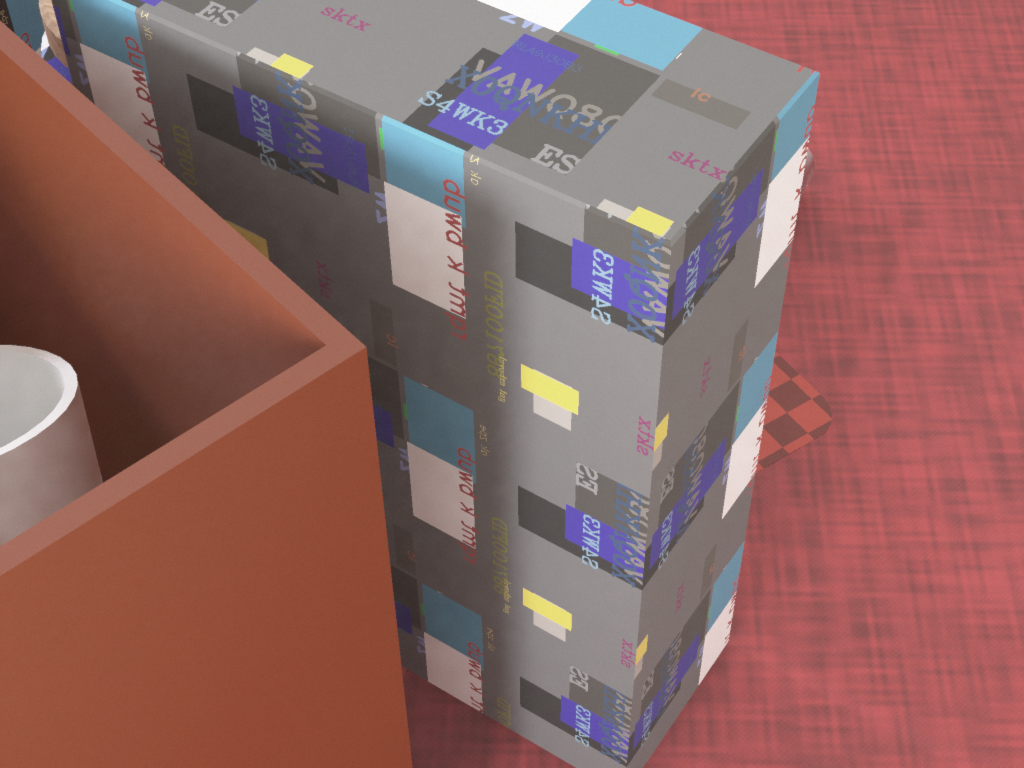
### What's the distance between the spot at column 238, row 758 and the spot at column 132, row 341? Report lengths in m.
0.102

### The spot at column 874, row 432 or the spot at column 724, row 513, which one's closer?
spot at column 724, row 513

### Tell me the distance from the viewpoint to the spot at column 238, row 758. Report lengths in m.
0.357

